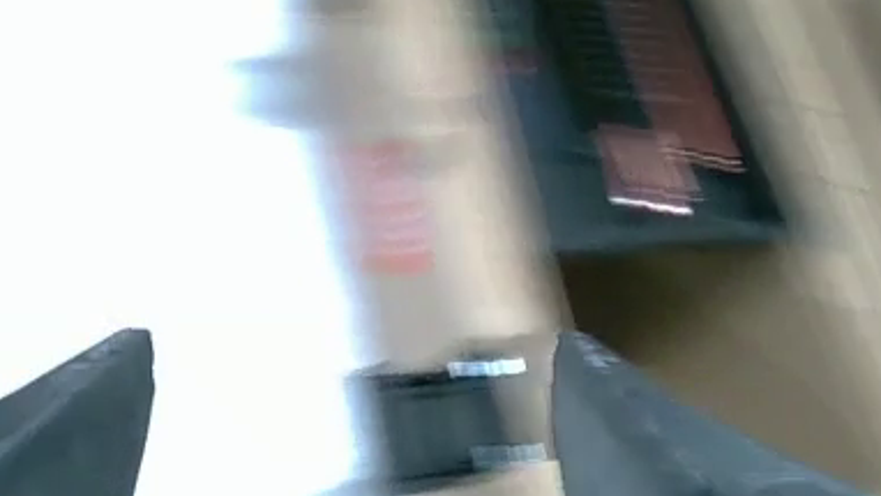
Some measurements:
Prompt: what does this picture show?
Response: a very blurry view past two dark gripper fingers, with a bright white area on the left, a tan surface with a reddish patch in the middle, and a dark screen-like shape at the upper right.

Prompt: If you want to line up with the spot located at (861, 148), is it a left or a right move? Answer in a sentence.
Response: For the spot located at (861, 148), it's right.

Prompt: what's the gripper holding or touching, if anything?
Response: nothing that i can see

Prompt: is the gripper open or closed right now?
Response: the gripper is open, with a wide gap between its two fingers.

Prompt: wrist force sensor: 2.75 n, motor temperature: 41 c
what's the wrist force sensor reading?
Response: 2.75 n

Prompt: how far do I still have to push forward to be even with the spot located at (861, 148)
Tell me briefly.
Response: 10.8in.

